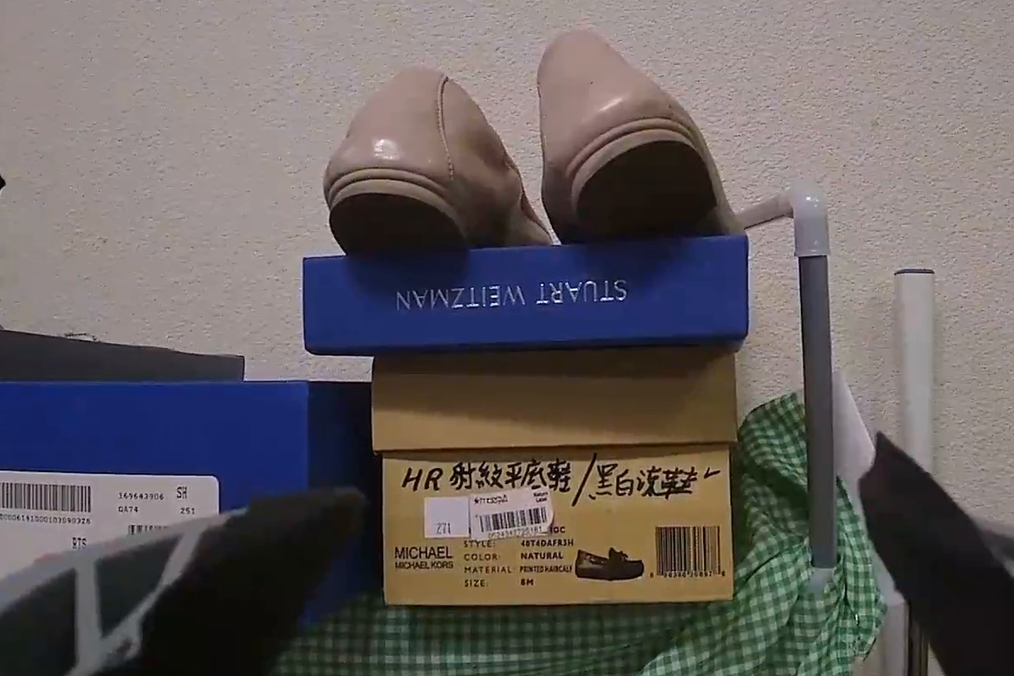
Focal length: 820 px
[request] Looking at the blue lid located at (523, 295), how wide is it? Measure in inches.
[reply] The estimated width of the blue lid located at (523, 295) is 1.4 in.
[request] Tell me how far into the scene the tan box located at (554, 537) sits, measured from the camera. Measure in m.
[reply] From the lens, the tan box located at (554, 537) is about 0.323 m away.
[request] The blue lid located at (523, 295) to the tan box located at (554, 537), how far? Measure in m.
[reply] In the real scene, the blue lid located at (523, 295) and the tan box located at (554, 537) are separated by 0.100 m, point to point.
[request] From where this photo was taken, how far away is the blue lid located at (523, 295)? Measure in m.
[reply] From the viewpoint of this photo, the blue lid located at (523, 295) is 0.297 m away.
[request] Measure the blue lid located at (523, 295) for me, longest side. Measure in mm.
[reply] Measured along its longest side, the blue lid located at (523, 295) is about 167 mm.
